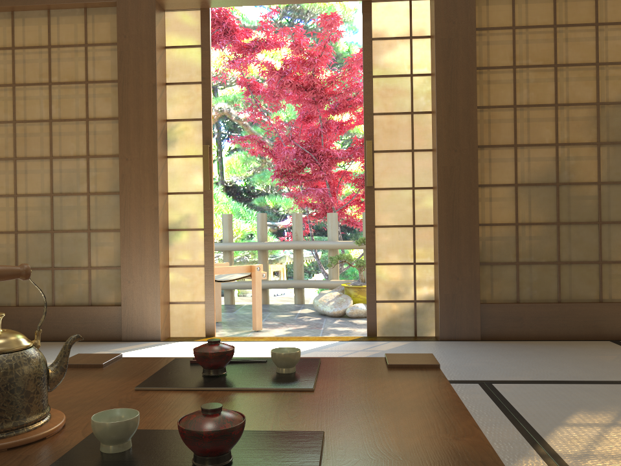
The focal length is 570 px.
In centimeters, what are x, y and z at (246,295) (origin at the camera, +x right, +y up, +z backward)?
(-111, -108, -992)

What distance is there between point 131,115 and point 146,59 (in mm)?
374

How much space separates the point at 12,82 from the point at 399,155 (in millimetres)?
2658

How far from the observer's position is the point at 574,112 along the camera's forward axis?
3636 mm

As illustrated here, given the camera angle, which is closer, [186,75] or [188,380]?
[188,380]

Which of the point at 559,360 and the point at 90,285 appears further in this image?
the point at 90,285

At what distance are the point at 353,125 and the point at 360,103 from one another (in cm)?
110

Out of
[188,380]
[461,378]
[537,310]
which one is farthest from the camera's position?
[537,310]

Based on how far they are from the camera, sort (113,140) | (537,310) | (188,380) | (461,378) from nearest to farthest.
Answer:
(188,380), (461,378), (537,310), (113,140)

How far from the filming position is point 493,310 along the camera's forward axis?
362cm

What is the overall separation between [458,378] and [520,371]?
0.36 meters

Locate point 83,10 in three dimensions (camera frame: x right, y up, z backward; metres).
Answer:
(-1.52, 1.50, -3.85)

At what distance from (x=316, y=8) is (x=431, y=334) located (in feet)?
25.5

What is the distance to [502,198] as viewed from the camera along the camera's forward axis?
367cm

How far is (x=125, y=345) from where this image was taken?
3584 mm

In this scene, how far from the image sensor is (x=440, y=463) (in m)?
0.85

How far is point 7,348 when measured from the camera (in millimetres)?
971

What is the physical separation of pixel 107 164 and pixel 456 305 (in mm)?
2459

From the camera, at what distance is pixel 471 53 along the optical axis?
11.8ft

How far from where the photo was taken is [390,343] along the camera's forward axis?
352cm

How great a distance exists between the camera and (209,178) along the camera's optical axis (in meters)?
3.86

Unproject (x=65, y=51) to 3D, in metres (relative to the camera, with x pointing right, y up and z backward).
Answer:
(-1.65, 1.22, -3.86)
